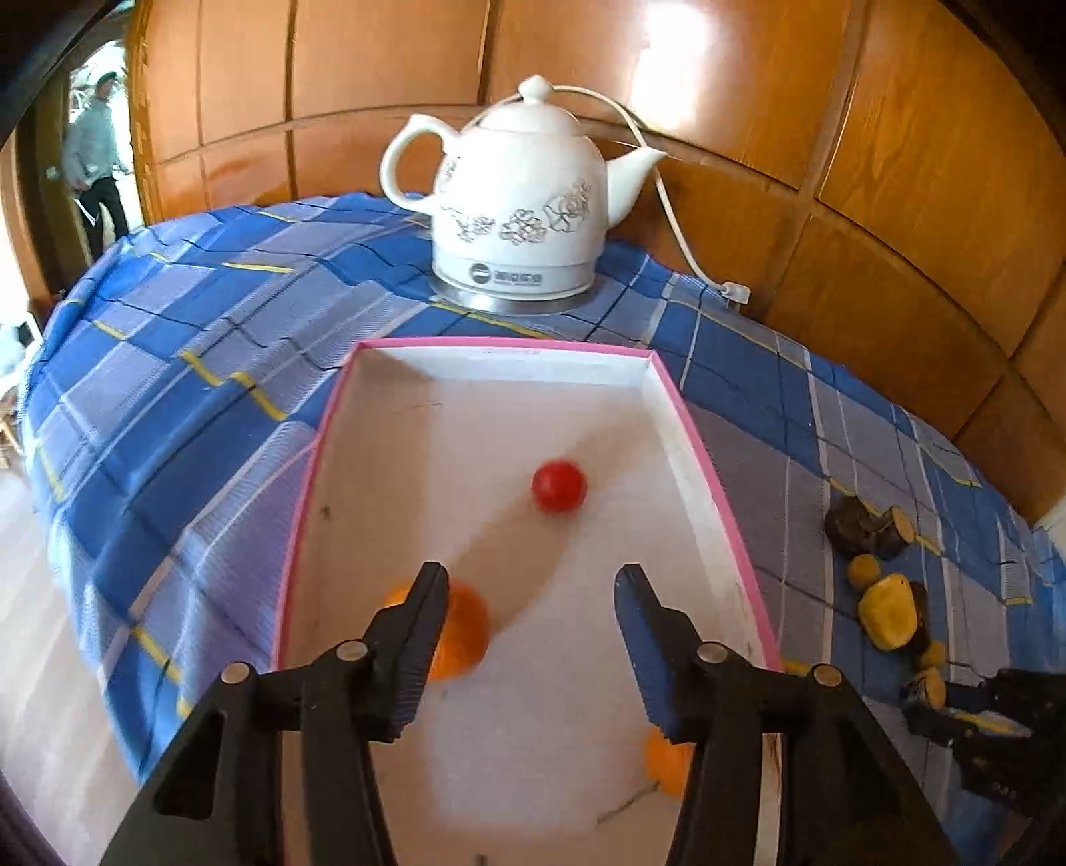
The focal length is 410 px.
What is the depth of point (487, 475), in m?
0.204
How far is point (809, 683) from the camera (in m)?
0.061
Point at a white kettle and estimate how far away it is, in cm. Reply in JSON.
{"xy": [520, 207], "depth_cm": 24.5}
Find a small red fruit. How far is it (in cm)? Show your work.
Location: (560, 487)
Opposite edges: (559, 458), (559, 515)
Span in pixels = 515 - 458 = 57 px
True span ≈ 2.6 cm
Distance = focal length · true span / span in pixels = 410 · 2.6 / 57 = 18.7 cm
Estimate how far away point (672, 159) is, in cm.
32.5
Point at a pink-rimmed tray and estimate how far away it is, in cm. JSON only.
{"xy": [707, 467], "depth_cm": 19.1}
